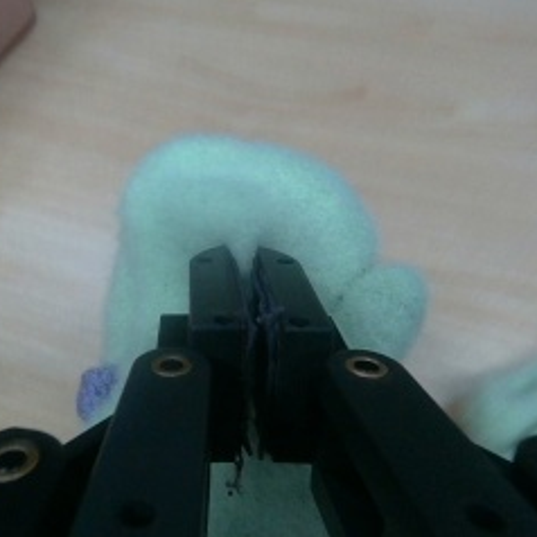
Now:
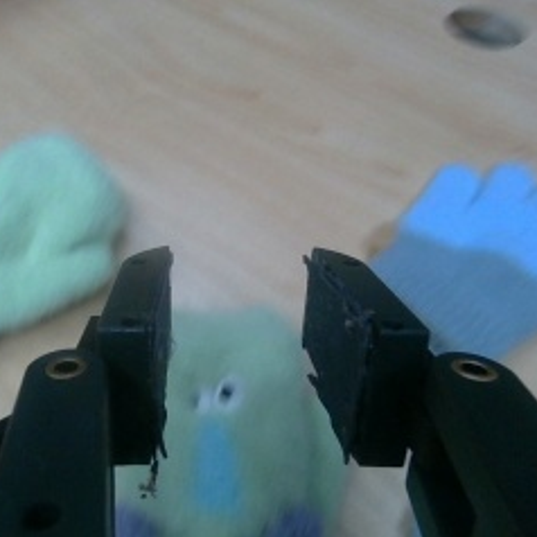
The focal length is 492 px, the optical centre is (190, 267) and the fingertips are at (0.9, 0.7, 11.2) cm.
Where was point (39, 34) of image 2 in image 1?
[81, 104]
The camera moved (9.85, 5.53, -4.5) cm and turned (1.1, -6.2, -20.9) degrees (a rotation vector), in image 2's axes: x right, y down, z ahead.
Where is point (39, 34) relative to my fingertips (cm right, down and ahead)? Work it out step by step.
In image 1: (81, 104)
Lens distortion: small
With the camera's turn undone = (81, 104) rotated by (-1.1, 6.2, 20.9) degrees = (197, 98)
Shift in x = 197 - 39 = 158 px
Pixels from centre = 197 - 190 = 7 px
Depth = (focal length × move right - pixels from centre × move ahead) / shift = (492 × 9.85 - 7 × (-4.5)) / 158 = (4846.2 - (-31.5)) / 158 = 4877.7 / 158 = 30.9 cm
Right of the camera ≈ -9.6 cm
Down from the camera ≈ -14.8 cm
From the fingertips = (right, down, depth) - fingertips = (-9.6, -14.8, 30.9) - (0.9, 0.7, 11.2) = (-10.5, -15.5, 19.7) cm
If I closed now, would that point be between the fingertips? no
